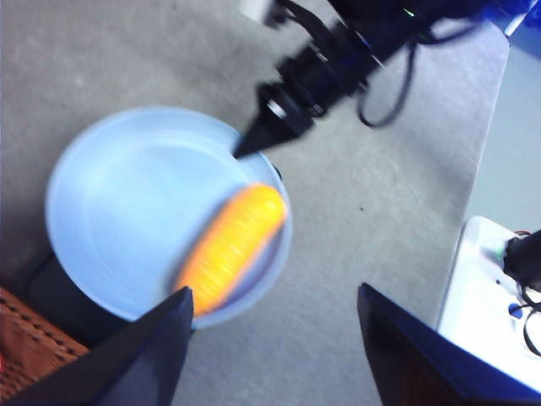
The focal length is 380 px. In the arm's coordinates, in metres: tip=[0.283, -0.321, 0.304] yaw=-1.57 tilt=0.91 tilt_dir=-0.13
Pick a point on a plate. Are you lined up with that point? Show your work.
Plate: at (128, 194)
Going straight down, the gripper lands at: (231, 388)
Error right in the picture ~ -0.113 m
Error up in the picture ~ 0.164 m
Picture right, in the arm's axes = (cos(yaw), sin(yaw)) = (cos(-1.57), sin(-1.57)) = (0.001, -1.000)
Picture up, in the arm's axes = (-sin(yaw), cos(yaw)) = (1.000, 0.001)
Move = error right * picture right + error up * picture up = -0.113 * (0.001, -1.000) + 0.164 * (1.000, 0.001) = (0.164, 0.113) m
New position = tip + move = (0.283, -0.321) + (0.164, 0.113) = (0.447, -0.208) m
Distance to move = sqrt(0.164**2 + 0.113**2) = 0.199 m
Lined up (within 0.02 m)? 0.199 >= 0.02, so no
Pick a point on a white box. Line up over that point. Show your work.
White box: at (490, 296)
Going straight down, the gripper lands at: (231, 388)
Error right in the picture ~ 0.304 m
Error up in the picture ~ 0.104 m
Picture right, in the arm's axes = (cos(yaw), sin(yaw)) = (cos(-1.57), sin(-1.57)) = (0.001, -1.000)
Picture up, in the arm's axes = (-sin(yaw), cos(yaw)) = (1.000, 0.001)
Move = error right * picture right + error up * picture up = 0.304 * (0.001, -1.000) + 0.104 * (1.000, 0.001) = (0.104, -0.304) m
New position = tip + move = (0.283, -0.321) + (0.104, -0.304) = (0.387, -0.625) m
Distance to move = sqrt(0.104**2 + (-0.304)**2) = 0.321 m
Lined up already (within 0.02 m)? 0.321 >= 0.02, so no
